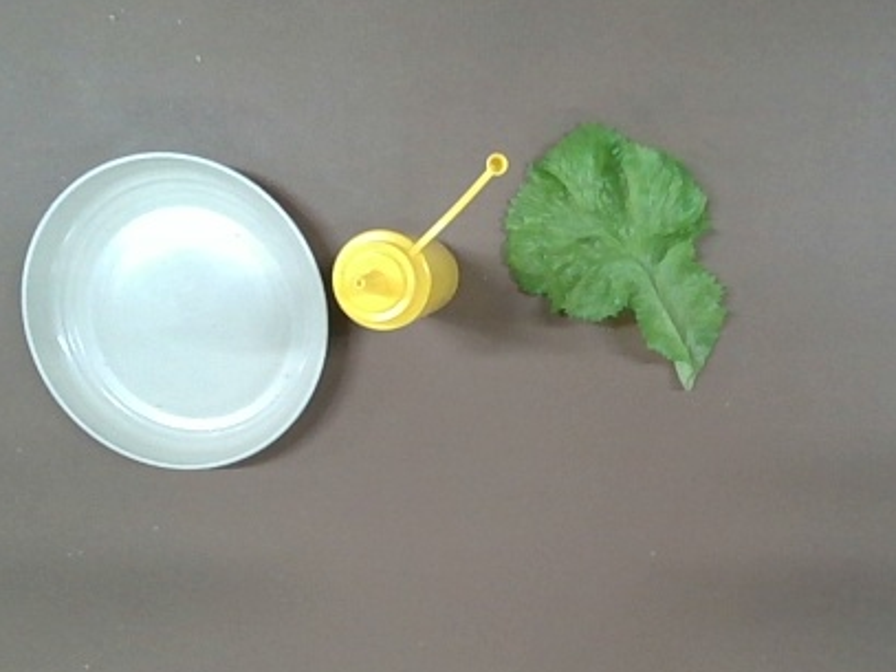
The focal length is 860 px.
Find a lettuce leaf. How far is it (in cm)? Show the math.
Location: (608, 214)
Edge pixels: (525, 180), (723, 299)
Size in the image = √((723 - 525)² + (299 - 180)²) = 231 px
Actual size ≈ 14.2 cm
Distance = focal length · actual size / size in the image = 860 · 14.2 / 231 = 52.9 cm
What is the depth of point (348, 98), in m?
0.524
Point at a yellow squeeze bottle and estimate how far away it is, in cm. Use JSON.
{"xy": [392, 280], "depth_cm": 39.6}
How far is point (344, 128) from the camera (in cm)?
52.9
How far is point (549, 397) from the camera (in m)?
0.556
